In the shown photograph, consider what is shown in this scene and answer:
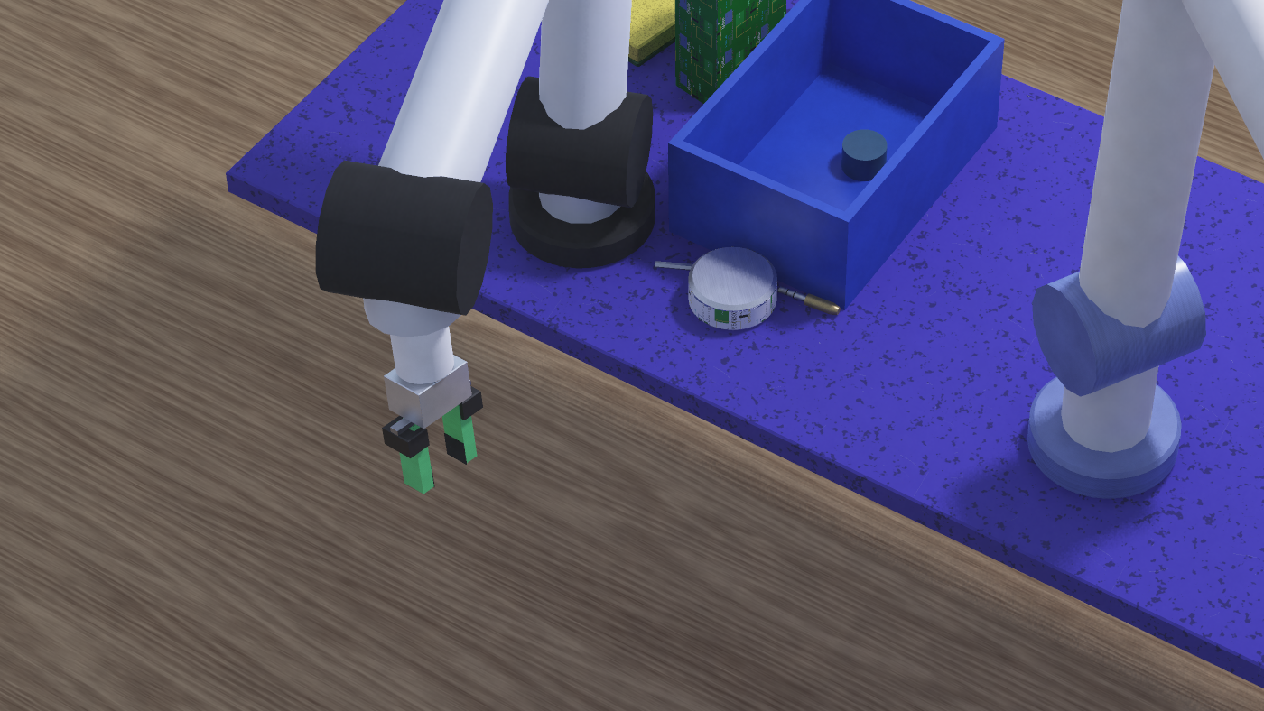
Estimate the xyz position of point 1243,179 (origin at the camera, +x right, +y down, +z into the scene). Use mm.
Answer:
(606, -175, 3421)

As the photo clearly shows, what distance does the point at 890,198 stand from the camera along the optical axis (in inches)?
129.58

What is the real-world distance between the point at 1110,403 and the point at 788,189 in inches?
14.96

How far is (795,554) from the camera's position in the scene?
4.004 metres

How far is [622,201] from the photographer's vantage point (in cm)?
329.2

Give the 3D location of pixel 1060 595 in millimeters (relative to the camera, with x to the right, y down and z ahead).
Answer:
(491, 275, 3958)

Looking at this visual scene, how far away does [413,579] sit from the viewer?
3.987m

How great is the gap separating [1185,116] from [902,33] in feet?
2.208

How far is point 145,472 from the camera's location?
4.105 m

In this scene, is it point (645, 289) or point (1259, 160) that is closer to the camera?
point (645, 289)

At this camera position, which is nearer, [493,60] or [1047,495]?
[493,60]

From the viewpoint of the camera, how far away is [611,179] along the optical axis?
3270 millimetres

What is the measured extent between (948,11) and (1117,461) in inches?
63.42

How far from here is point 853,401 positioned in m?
3.228

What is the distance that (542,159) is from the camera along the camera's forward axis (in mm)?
3277

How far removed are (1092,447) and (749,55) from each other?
54.2 centimetres

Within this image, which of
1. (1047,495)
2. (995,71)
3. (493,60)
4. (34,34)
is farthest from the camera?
(34,34)

